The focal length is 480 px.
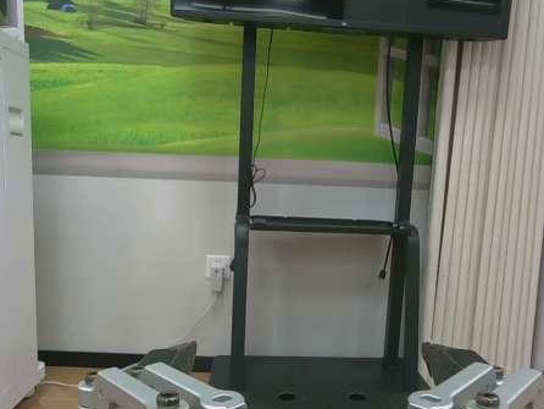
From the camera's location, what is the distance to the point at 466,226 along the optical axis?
1508mm

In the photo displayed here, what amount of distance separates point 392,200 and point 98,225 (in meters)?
1.018

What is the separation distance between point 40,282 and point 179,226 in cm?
53.1

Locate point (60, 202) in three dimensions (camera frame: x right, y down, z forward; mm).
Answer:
(-720, -6, 1649)

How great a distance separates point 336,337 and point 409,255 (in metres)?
0.460

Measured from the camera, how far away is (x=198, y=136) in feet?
5.354

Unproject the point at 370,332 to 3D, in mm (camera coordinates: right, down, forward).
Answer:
(356, 464, 1686)

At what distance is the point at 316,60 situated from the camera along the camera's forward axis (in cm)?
160.9

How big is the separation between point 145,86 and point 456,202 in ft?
3.543

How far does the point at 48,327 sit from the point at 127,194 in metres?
0.564

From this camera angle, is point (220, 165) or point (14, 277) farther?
point (220, 165)

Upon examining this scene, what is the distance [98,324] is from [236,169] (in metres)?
0.740

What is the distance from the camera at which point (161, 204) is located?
1651 mm

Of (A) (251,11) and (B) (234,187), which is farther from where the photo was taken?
(B) (234,187)

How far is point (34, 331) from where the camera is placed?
4.671ft

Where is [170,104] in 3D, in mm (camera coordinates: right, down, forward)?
(-337, -330, 1624)

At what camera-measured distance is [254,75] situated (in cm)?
148.4

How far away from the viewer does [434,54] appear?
5.190ft

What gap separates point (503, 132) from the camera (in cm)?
148.5

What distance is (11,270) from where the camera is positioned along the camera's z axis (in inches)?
50.64

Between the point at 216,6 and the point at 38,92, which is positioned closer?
the point at 216,6
